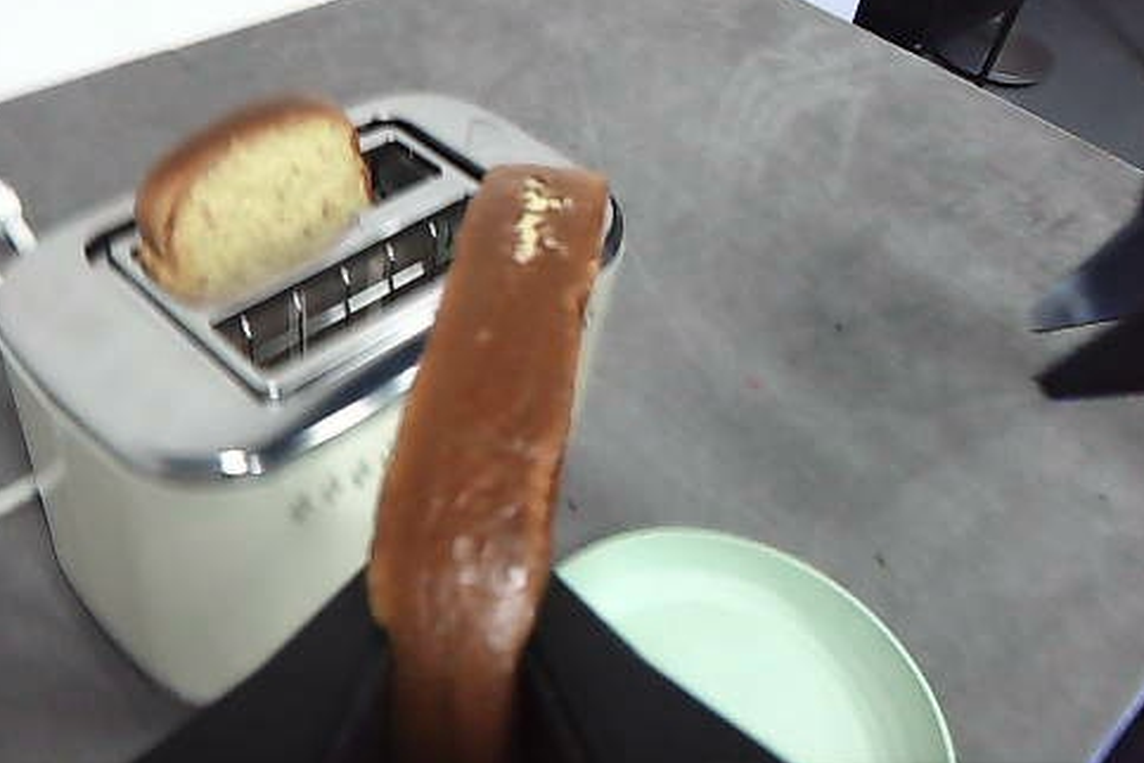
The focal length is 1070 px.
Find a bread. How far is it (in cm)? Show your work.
Location: (259, 190)
Opposite edges: (140, 261), (357, 135)
Apparent size = √((357 − 140)² + (261 − 135)²) = 251 px
Physical size ≈ 10.3 cm
Distance = focal length × physical size ÷ apparent size = 1070 × 10.3 ÷ 251 = 43.9 cm
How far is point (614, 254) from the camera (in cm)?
46.0
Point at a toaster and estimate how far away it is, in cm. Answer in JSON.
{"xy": [207, 444], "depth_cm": 35.6}
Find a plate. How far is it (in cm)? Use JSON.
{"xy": [733, 617], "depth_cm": 53.1}
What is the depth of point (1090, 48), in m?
2.953
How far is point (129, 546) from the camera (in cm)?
40.0
